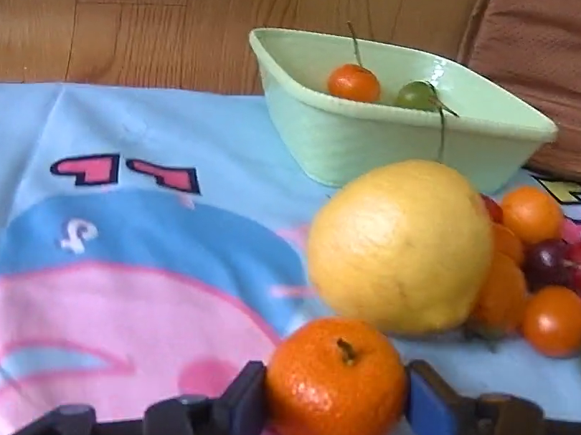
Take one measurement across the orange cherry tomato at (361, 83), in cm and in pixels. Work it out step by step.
Physical span ≈ 3.8 cm
Edge pixels: (329, 76), (380, 88)
Span in pixels = √((380 − 329)² + (88 − 76)²) = 52 px
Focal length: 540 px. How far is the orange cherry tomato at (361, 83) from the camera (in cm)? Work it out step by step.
Distance = focal length × physical span / span in pixels = 540 × 3.8 / 52 = 39.5 cm
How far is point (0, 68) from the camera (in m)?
0.32
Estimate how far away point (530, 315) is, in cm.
20.7
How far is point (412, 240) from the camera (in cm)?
16.8
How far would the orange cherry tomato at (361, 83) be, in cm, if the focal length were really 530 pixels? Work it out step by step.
Distance = focal length × physical span / span in pixels = 530 × 3.8 / 52 = 38.7 cm
